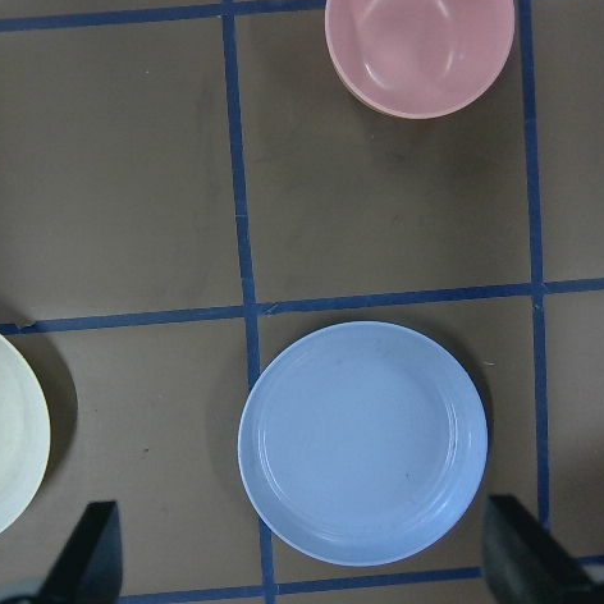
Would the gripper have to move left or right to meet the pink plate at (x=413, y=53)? right
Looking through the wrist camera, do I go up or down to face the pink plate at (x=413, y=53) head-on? up
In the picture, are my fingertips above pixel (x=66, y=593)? yes
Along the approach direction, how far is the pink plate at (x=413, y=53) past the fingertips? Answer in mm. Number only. 334
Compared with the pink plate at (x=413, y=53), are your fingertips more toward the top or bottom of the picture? bottom
